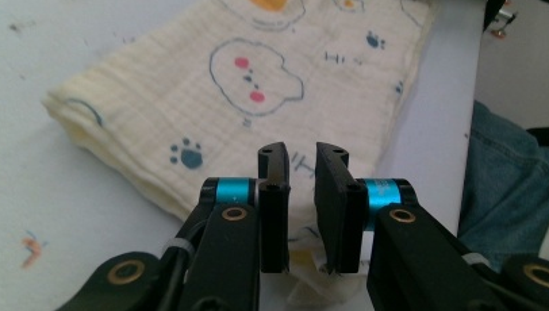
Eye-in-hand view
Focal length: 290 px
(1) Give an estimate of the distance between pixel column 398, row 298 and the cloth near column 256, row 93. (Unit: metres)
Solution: Roughly 0.132 m
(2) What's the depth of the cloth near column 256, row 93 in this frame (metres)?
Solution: Roughly 0.170 m
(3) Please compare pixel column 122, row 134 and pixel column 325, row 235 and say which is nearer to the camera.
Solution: Pixel column 325, row 235
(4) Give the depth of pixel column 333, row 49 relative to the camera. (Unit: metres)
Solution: Roughly 0.212 m
